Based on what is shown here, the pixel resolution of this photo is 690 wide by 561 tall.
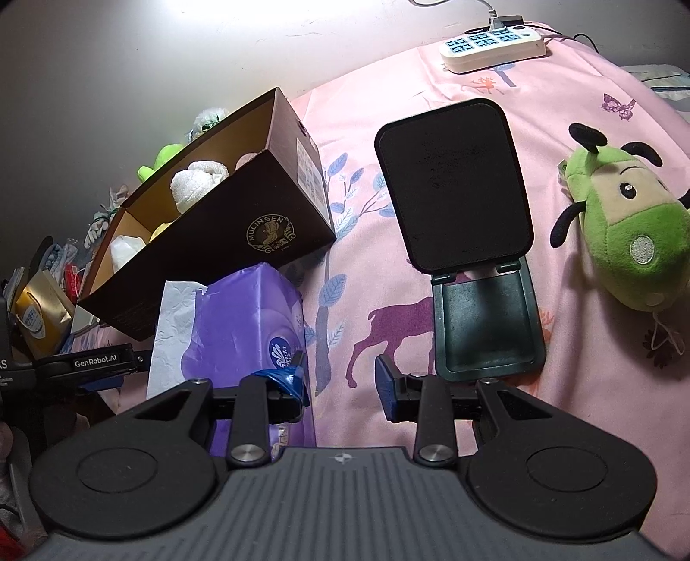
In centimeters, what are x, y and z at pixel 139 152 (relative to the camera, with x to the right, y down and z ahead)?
(-55.9, -34.8, 70.0)

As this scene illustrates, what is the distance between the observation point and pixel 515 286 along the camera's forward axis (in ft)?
0.643

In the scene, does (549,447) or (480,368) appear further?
(480,368)

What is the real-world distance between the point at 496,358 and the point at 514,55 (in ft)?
1.492

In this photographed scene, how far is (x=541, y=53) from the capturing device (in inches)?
13.07

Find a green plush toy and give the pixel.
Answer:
(625, 233)

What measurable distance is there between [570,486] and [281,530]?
0.165 feet

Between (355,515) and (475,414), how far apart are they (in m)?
0.056

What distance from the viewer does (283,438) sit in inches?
6.54

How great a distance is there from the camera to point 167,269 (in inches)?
11.02

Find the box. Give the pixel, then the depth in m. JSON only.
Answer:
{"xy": [207, 242], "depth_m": 0.270}

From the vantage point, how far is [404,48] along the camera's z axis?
0.529 metres

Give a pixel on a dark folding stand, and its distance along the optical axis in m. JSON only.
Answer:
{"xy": [457, 181], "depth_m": 0.151}

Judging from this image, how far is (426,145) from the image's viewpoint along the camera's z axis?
150 millimetres

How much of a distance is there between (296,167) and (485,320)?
8.06 inches

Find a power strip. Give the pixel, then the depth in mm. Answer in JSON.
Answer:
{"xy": [492, 48], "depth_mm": 347}

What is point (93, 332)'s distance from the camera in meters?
0.544

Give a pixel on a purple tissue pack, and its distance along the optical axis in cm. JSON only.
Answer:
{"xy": [242, 328], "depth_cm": 20.8}

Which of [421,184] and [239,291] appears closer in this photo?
[421,184]

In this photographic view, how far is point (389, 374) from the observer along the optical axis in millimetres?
111

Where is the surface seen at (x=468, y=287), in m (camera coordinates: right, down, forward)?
(0.087, 0.005, 0.214)

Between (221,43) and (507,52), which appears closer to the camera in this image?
(507,52)
